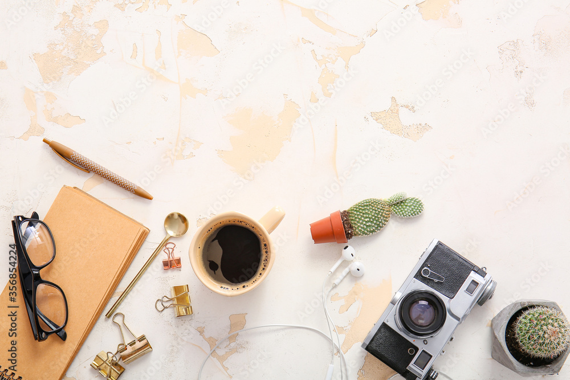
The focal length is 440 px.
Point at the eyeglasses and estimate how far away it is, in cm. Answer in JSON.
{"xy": [31, 281], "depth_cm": 49.2}
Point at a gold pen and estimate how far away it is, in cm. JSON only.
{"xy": [94, 168], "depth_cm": 50.6}
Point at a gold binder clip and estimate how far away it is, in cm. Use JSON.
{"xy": [132, 345], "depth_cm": 49.9}
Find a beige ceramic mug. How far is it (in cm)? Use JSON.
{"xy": [234, 251], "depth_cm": 47.9}
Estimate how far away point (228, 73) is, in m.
0.521
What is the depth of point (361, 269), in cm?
50.3
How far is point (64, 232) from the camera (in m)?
0.509
